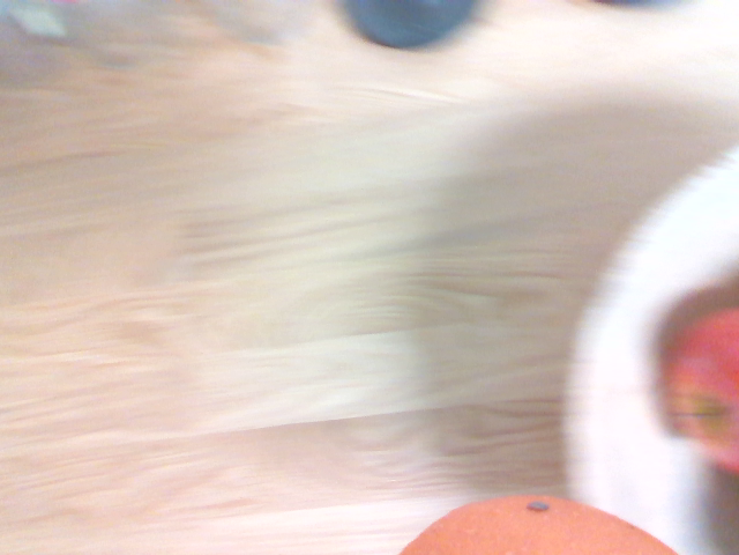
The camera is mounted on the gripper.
The z-distance from the camera to pixel (x=464, y=498) is 0.349 meters.
